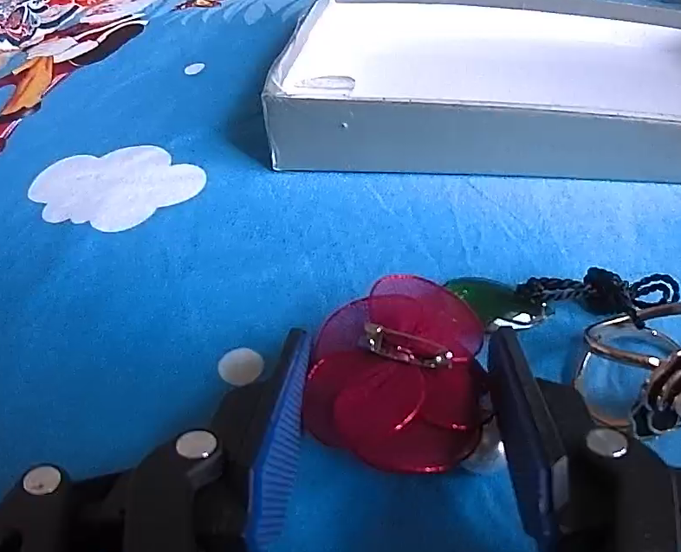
| pixel (296, 94) compared to pixel (120, 9), nearer | Pixel (296, 94) |
| pixel (55, 178) camera range | 0.221 m |
| more distant: pixel (195, 0) or pixel (196, 89) | Pixel (195, 0) |
| depth to pixel (304, 188) | 0.204 m |
| distance from camera to pixel (92, 349) | 0.151 m |
| Distance (pixel (120, 9), pixel (196, 89)) | 0.205 m |
